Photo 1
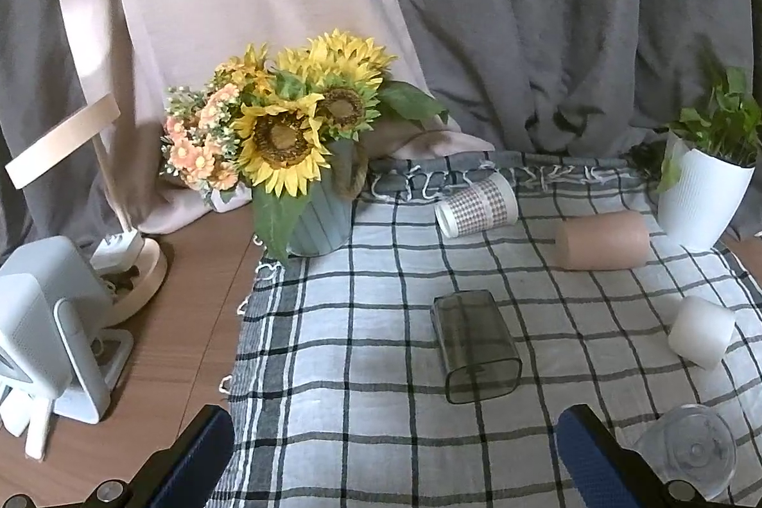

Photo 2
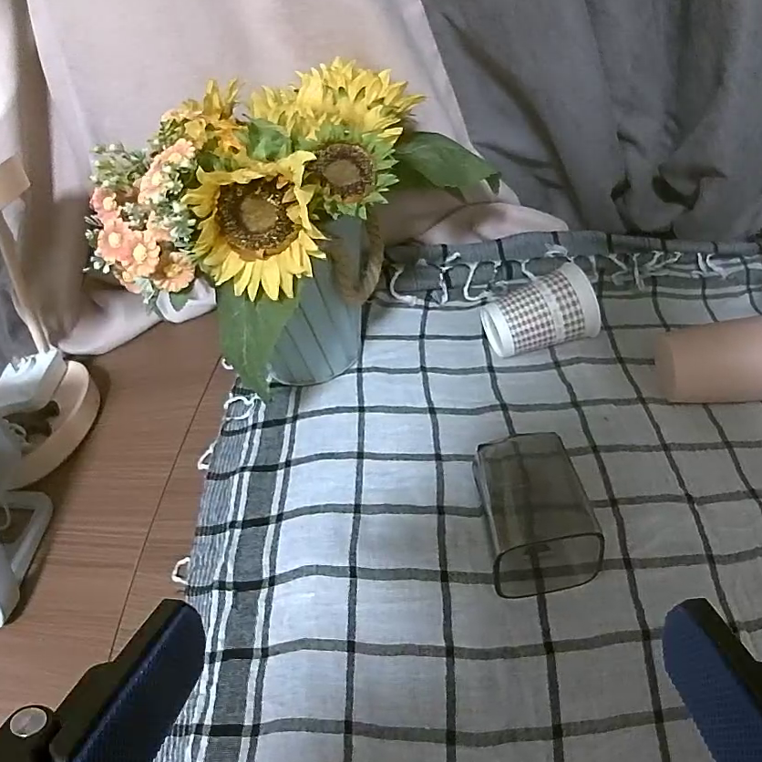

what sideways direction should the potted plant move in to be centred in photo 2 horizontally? right
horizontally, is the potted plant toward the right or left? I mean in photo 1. right
